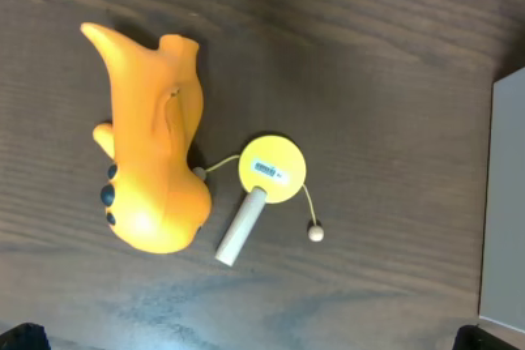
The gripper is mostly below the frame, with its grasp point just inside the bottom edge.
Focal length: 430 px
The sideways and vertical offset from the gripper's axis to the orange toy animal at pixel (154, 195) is 5.2cm left and 3.8cm down.
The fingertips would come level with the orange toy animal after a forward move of 15.6cm.
